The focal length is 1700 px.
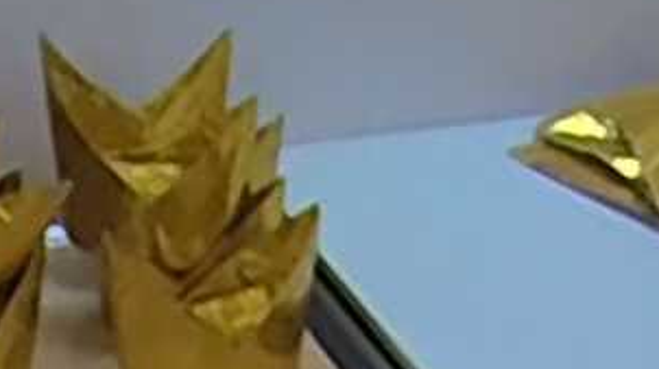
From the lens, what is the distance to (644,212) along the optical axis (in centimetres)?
52.7

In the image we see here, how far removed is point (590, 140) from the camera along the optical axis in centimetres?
56.8

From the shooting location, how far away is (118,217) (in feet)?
1.45

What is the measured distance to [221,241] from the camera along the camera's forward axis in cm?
45.4

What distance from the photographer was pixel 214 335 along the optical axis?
423mm

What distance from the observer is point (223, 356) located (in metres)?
0.43

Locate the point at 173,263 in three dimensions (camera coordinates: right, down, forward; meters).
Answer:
(-0.043, 0.022, 0.463)

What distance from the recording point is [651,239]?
515 millimetres

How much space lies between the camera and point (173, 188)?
45.2cm

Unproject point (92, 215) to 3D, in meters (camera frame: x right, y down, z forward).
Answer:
(-0.063, 0.008, 0.448)

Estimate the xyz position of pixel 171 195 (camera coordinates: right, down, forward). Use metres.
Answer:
(-0.042, 0.003, 0.452)

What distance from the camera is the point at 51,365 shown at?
0.46 m
